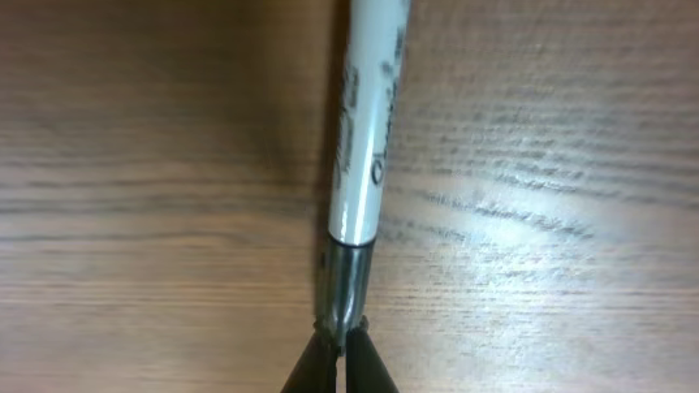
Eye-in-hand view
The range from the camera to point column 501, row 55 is 9.1 centimetres.
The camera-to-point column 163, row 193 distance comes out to 11.5 centimetres.
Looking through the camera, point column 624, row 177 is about 10.6 centimetres away.
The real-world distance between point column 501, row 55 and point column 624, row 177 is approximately 4.7 centimetres.
